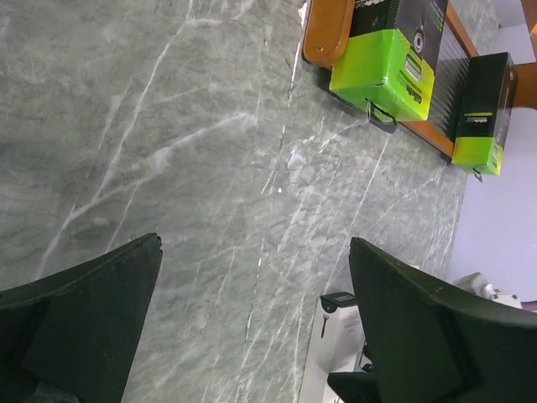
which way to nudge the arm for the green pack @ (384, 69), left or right right
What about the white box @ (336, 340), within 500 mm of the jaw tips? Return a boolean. true
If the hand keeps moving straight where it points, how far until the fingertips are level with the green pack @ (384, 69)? 0.166 m
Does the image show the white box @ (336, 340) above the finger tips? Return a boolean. false
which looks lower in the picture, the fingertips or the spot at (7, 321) the spot at (7, 321)
